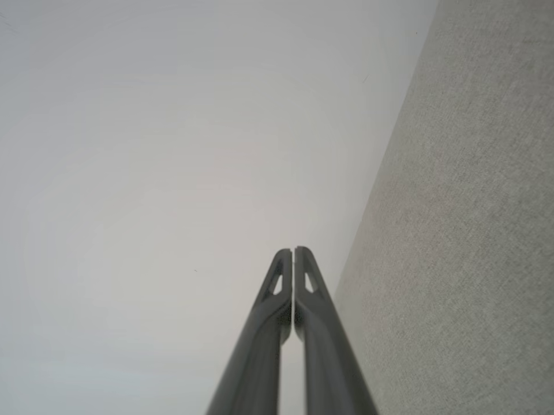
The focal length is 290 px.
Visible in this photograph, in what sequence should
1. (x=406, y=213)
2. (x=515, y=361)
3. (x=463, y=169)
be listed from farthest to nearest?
(x=406, y=213)
(x=463, y=169)
(x=515, y=361)

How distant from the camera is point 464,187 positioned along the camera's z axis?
205 millimetres

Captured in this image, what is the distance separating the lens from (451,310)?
7.97 inches

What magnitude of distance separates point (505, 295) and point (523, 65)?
14.1cm

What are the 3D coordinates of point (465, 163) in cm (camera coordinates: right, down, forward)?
(14.2, -3.3, 20.7)

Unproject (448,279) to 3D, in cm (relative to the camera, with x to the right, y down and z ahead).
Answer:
(13.0, 5.5, 20.9)

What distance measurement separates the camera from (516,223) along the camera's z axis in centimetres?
15.8

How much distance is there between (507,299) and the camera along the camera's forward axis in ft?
0.52

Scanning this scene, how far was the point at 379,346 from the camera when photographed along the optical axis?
1.020 ft

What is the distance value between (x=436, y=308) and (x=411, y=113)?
0.22m

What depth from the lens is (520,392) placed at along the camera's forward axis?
0.14m

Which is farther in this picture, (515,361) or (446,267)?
(446,267)

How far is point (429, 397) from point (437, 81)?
282mm

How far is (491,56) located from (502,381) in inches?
8.56

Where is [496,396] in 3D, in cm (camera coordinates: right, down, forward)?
(13.1, 11.4, 16.0)

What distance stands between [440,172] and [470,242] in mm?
73

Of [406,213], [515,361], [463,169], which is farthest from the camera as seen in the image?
[406,213]

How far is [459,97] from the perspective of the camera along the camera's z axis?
22.7 centimetres

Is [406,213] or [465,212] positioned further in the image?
[406,213]

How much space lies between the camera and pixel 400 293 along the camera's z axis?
0.28 meters

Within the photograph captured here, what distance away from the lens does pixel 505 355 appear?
0.16m

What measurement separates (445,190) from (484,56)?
0.10 meters

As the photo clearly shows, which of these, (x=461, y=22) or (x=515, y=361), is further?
(x=461, y=22)
